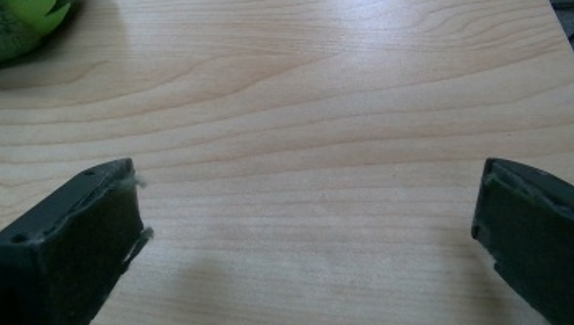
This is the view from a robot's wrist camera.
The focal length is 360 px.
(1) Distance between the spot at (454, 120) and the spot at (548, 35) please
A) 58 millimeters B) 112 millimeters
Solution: A)
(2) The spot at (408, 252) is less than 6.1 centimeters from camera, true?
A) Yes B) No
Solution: B)
